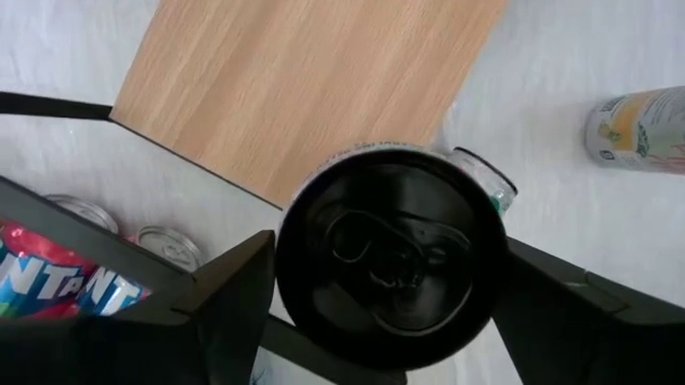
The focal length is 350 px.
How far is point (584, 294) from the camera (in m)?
0.063
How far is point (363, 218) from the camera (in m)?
0.083
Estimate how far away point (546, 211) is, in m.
0.284
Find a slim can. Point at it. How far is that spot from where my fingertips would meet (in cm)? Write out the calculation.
Where the fingertips would meet: at (373, 249), depth ≈ 10.9 cm
Slim can: at (636, 122), depth ≈ 22.4 cm
Ahead = object depth - fingertip depth = 22.4 - 10.9 = 11.5 cm
Right of the fingertips ≈ 18.4 cm
Down from the fingertips ≈ -6.3 cm
Straight-line distance = √(ahead² + right² + down²) = √(11.5² + 18.4² + (-6.3)²) = 22.6 cm
